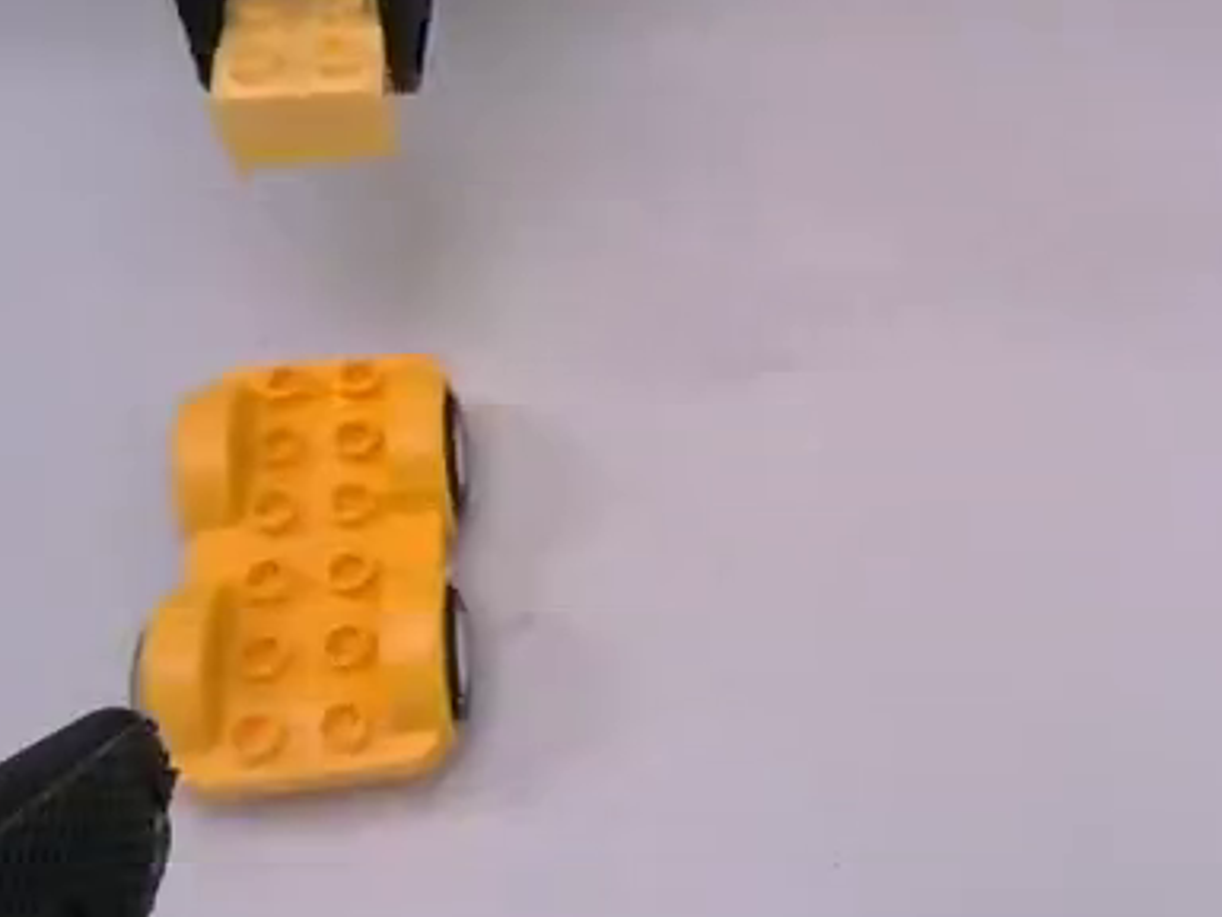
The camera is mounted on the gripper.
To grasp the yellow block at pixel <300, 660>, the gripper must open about 0.053 m.
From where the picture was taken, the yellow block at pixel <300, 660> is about 0.243 m away.
